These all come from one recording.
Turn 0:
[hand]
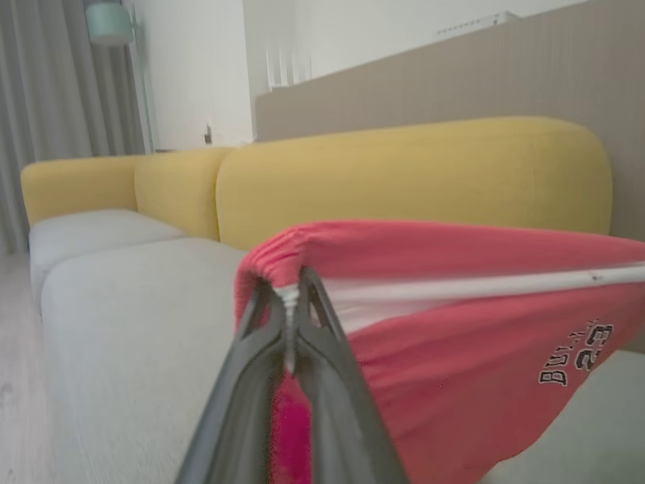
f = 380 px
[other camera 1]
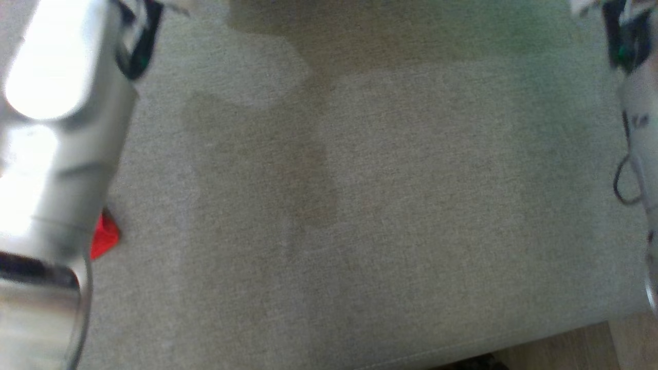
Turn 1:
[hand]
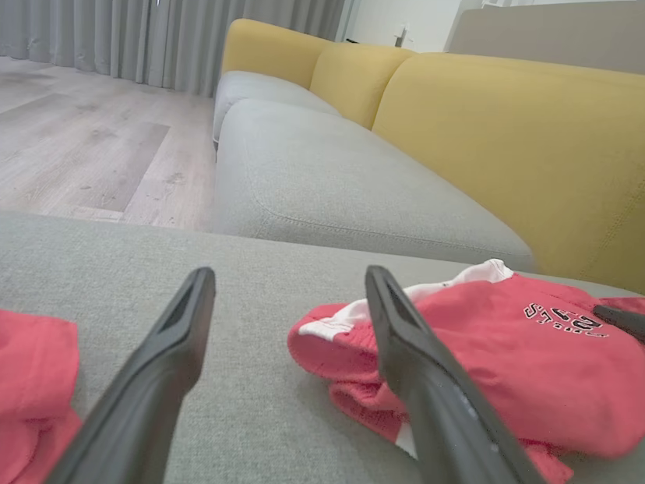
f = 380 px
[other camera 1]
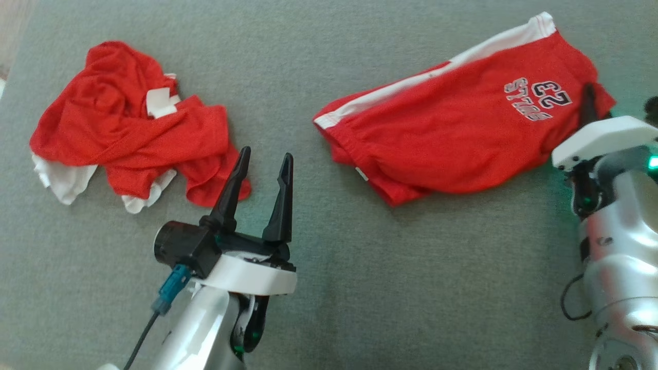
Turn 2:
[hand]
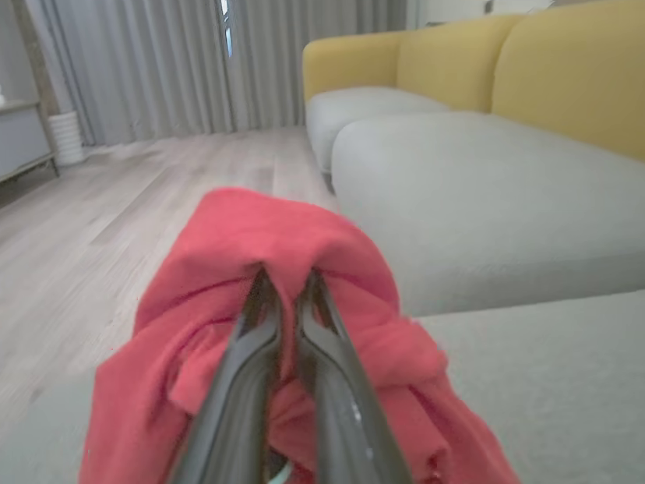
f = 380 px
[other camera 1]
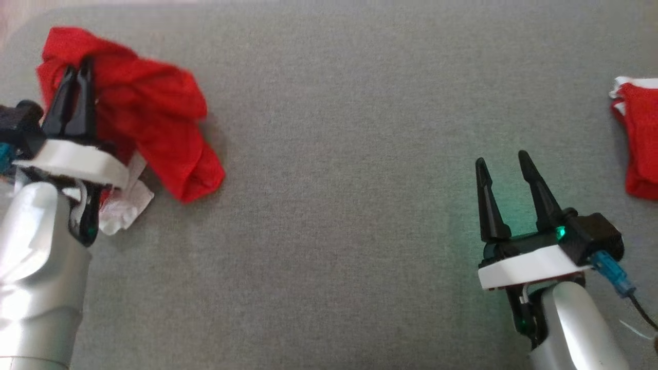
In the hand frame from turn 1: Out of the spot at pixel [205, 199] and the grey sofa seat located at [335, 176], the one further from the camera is the spot at pixel [205, 199].
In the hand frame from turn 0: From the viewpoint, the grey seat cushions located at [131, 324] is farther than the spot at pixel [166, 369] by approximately 0.4 feet.
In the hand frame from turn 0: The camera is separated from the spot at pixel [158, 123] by 8.8 feet.
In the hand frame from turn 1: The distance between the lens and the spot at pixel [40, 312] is 0.7 feet.
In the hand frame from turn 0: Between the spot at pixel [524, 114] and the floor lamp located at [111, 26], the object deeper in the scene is the floor lamp located at [111, 26].
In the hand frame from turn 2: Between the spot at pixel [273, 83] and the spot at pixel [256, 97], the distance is 0.6 feet.
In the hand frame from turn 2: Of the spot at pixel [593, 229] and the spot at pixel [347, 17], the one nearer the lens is the spot at pixel [593, 229].
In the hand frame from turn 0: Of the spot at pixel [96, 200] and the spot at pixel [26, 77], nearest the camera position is the spot at pixel [96, 200].
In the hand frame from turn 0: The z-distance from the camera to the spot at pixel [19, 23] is 8.0 feet.
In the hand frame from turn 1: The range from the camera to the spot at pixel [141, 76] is 10.1 feet.
